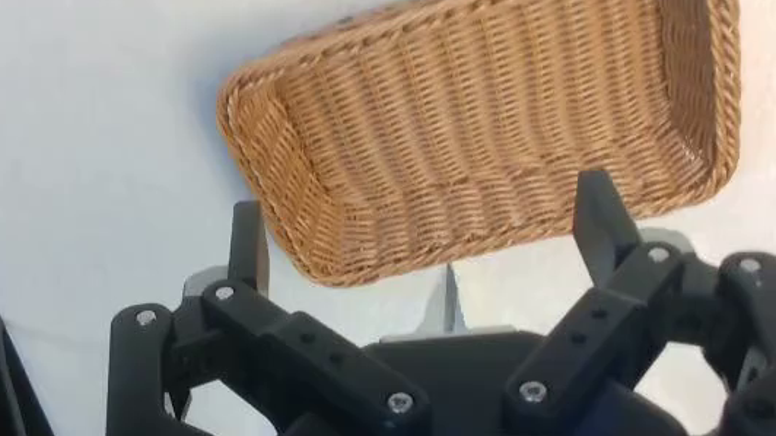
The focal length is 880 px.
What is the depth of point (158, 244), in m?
0.694
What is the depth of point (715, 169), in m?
0.561
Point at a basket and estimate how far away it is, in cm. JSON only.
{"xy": [420, 134], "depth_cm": 59.9}
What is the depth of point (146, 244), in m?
0.694
